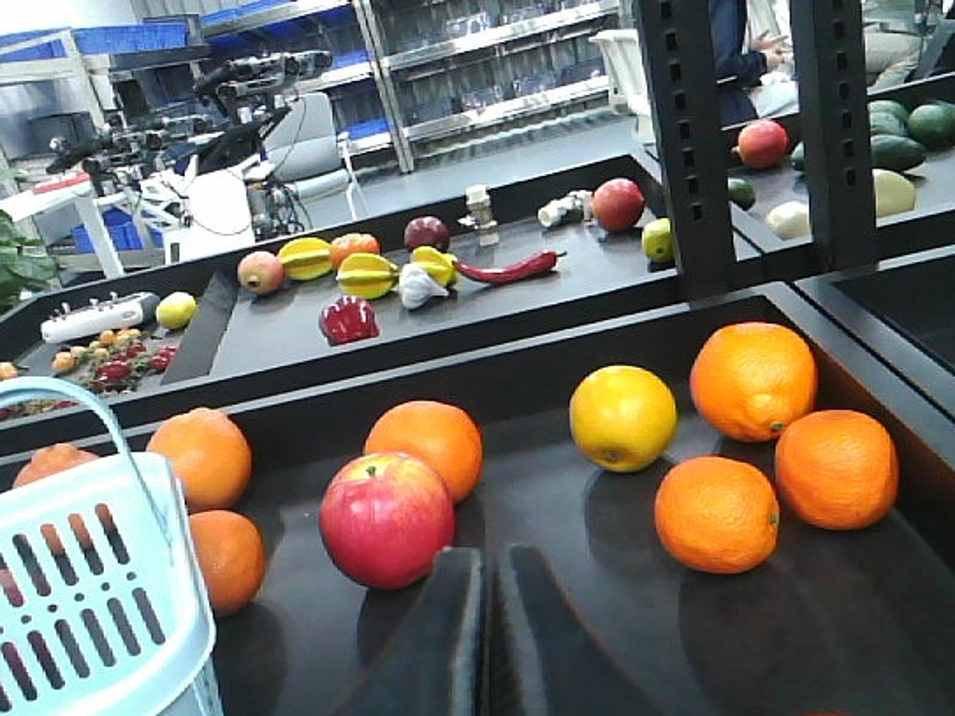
| the black display tray at (862, 623) distance from fingertips | 17.0 inches |
